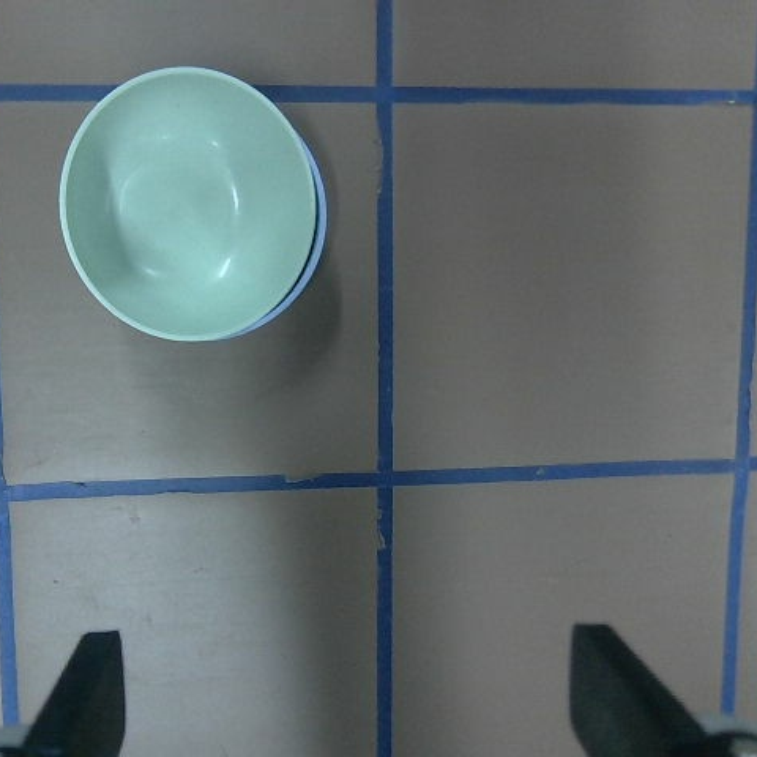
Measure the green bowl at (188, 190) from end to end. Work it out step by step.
True size ≈ 14.0 cm
Edge pixels: (188, 68), (188, 339)
Size in the image = 339 − 68 = 271 px
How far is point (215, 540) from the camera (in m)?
0.469
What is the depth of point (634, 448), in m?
0.484
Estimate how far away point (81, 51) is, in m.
0.434
